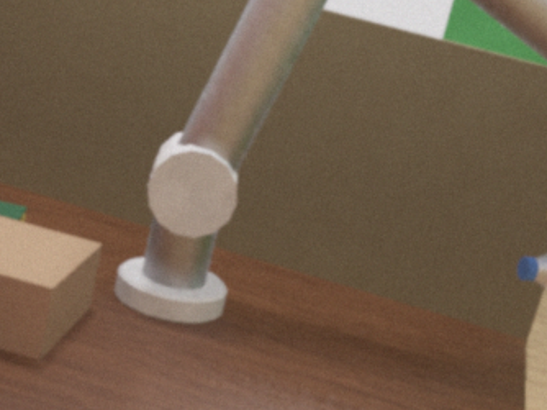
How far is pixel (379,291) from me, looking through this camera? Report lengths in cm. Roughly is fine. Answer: 176cm
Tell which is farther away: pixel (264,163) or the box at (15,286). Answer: pixel (264,163)
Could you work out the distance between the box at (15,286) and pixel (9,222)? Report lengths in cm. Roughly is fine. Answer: 18cm
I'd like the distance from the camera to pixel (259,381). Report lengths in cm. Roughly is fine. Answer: 125cm
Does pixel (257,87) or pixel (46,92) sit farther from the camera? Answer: pixel (46,92)
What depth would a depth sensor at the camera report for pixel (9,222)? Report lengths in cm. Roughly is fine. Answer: 132cm
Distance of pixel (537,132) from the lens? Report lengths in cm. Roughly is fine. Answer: 165cm
